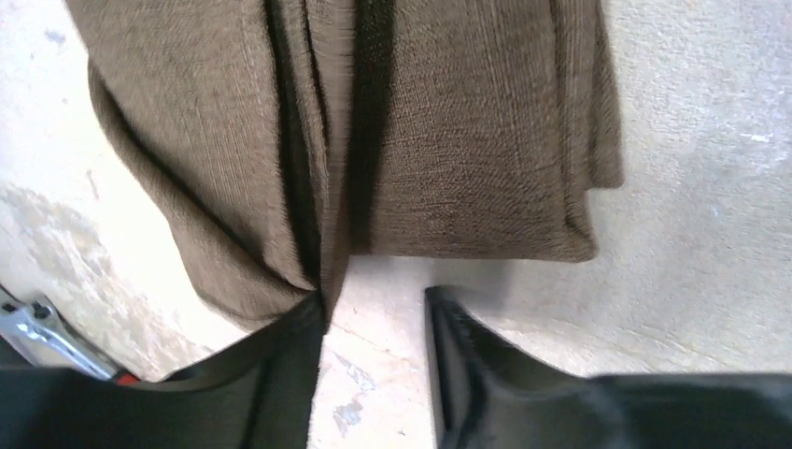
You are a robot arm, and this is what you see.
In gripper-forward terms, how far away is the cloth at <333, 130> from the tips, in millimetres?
13 millimetres
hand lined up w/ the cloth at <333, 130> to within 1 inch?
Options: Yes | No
No
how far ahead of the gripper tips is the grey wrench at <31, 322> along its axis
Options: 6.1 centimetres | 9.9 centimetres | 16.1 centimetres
6.1 centimetres
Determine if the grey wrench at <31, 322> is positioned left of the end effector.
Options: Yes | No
Yes
